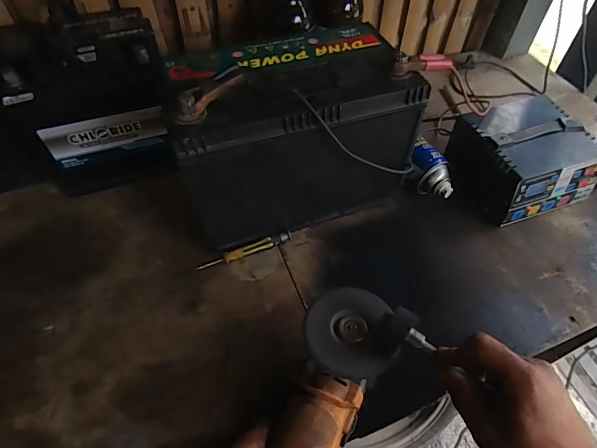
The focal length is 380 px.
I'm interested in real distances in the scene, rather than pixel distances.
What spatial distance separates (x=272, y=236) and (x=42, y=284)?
0.31m

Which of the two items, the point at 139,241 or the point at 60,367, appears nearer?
the point at 60,367

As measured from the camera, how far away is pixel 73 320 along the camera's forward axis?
490mm

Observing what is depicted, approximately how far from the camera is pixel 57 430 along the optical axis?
0.41m

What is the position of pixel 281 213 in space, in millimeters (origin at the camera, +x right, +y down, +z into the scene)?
(-23, -14, 517)

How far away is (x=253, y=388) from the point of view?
430 mm

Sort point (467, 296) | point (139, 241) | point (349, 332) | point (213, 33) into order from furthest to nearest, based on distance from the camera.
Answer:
point (213, 33)
point (139, 241)
point (467, 296)
point (349, 332)

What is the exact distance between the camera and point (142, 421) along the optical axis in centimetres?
41.6

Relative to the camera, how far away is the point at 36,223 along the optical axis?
0.60 meters

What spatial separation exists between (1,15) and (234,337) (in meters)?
0.57

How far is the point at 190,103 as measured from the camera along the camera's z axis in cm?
39.7

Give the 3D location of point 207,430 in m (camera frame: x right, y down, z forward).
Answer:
(-0.096, 0.219, 0.407)

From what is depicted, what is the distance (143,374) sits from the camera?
1.470ft

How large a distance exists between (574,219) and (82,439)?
0.72m

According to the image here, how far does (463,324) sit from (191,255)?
1.239 ft

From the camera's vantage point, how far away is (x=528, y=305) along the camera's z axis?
0.49 meters

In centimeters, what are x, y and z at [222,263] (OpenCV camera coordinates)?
(-10.4, 5.5, 53.5)

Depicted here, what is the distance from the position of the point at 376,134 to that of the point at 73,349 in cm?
44.6

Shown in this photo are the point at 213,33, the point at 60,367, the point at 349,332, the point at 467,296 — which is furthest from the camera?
the point at 213,33

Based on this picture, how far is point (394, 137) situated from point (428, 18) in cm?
49.2

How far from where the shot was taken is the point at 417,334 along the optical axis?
348 millimetres

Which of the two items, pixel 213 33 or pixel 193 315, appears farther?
pixel 213 33
